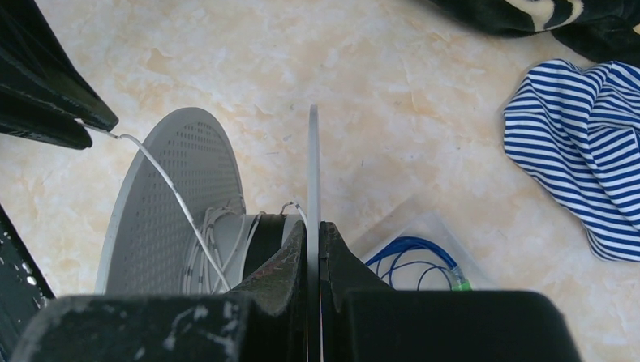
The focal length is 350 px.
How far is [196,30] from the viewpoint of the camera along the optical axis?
43.8cm

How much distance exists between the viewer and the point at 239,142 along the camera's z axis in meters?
0.409

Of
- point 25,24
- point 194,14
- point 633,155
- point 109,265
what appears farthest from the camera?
point 194,14

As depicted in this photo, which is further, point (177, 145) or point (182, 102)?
point (182, 102)

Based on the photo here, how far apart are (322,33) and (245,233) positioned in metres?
0.327

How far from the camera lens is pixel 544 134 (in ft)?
1.174

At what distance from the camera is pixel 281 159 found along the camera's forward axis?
40.3 centimetres

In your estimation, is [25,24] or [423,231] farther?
[423,231]

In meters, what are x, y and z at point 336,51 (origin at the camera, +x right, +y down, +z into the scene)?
(0.020, -0.157, 0.423)

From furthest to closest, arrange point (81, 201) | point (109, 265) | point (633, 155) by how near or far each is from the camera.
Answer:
point (81, 201) → point (633, 155) → point (109, 265)

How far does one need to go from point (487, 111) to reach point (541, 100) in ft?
0.183

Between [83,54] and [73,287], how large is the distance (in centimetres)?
28.2

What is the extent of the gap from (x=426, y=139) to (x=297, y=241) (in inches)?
12.50

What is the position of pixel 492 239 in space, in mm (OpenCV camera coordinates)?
(188, 63, 375)

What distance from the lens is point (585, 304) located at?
359mm

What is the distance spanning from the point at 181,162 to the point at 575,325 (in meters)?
0.414

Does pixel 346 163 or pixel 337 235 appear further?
pixel 346 163

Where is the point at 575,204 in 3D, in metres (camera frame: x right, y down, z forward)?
(0.258, 0.024, 0.345)

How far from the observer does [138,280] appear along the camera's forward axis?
12.6 cm

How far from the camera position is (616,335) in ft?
1.155

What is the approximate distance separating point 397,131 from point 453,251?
0.147 metres

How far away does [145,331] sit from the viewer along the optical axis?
0.032 m

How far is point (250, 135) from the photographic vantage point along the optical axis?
16.15 inches
